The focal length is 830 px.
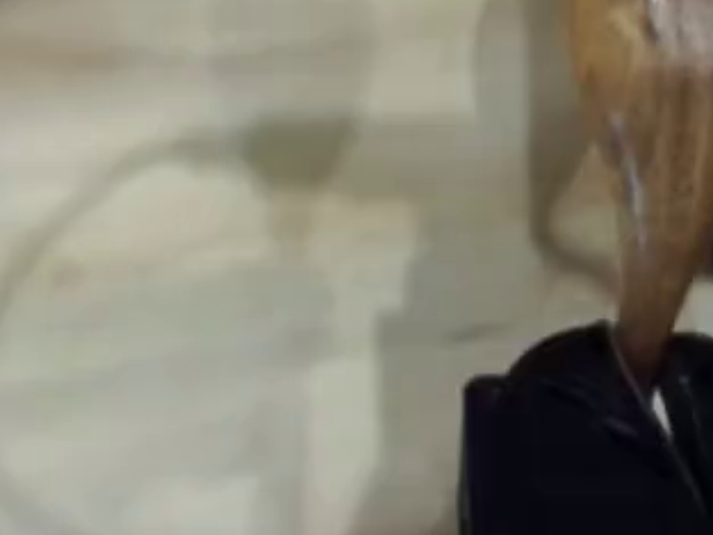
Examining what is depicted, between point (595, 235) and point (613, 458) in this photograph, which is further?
point (595, 235)

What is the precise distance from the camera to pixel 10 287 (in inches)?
14.29

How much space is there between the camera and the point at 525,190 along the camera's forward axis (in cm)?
37.6

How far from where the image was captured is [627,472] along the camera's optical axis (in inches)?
5.37

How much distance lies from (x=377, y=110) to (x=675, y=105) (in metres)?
0.211

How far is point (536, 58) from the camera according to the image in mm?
376

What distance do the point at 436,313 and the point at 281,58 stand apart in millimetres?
131

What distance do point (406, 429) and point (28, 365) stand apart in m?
0.162

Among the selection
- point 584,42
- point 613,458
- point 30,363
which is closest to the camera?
point 613,458

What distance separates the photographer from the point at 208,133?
14.48 inches

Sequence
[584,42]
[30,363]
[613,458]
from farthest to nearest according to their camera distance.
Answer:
[30,363]
[584,42]
[613,458]

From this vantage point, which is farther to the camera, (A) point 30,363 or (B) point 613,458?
(A) point 30,363

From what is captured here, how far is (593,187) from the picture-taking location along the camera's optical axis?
14.87 inches

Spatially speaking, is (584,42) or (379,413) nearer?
(584,42)

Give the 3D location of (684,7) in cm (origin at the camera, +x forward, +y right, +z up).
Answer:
(16.9, 6.9, 5.5)

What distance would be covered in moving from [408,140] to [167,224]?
11.1 cm

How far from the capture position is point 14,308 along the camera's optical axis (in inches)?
14.29

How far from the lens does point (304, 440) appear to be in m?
0.370

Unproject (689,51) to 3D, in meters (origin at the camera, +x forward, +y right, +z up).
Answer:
(0.169, 0.070, 0.046)

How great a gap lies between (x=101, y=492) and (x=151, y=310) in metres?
0.080

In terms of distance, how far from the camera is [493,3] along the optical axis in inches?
14.74

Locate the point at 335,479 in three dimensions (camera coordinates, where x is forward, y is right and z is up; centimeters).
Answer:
(37.1, -0.8, -9.4)

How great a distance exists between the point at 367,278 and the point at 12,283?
147 millimetres
